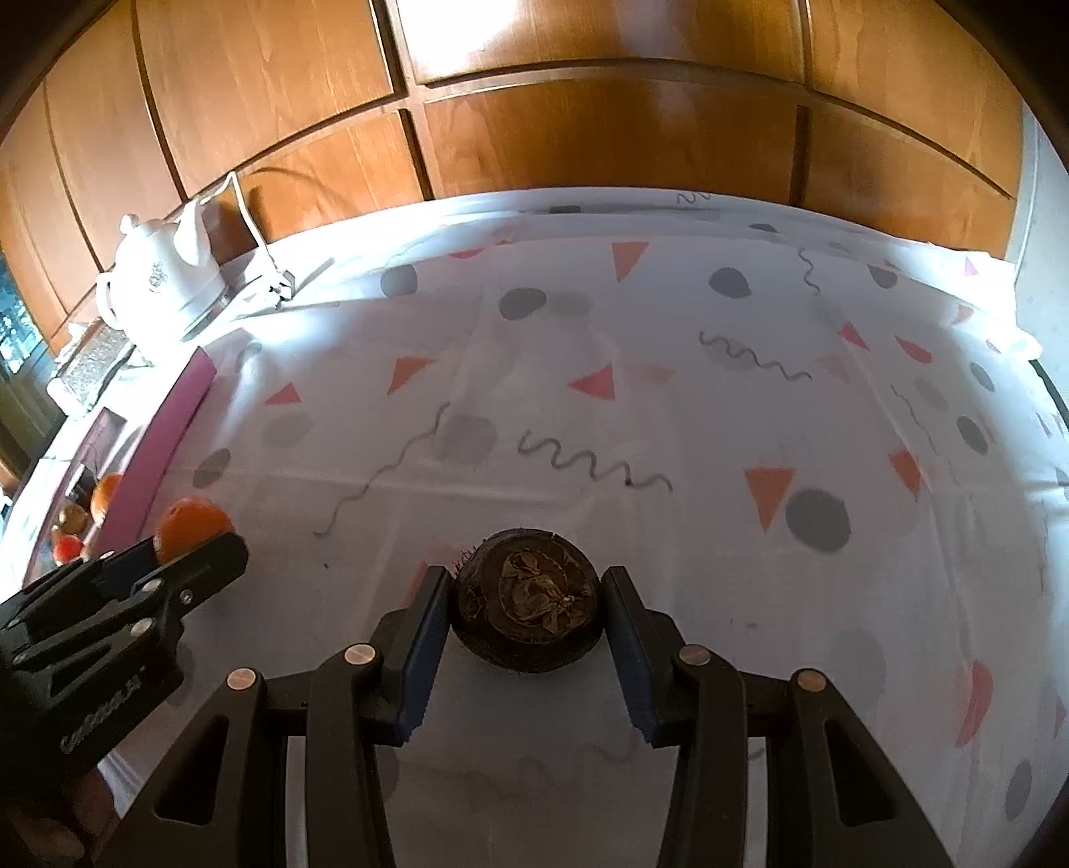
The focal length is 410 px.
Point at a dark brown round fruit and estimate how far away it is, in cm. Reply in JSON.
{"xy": [528, 605], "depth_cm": 10.2}
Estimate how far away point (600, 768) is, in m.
0.093
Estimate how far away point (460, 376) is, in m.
0.208
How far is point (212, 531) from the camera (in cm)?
12.6
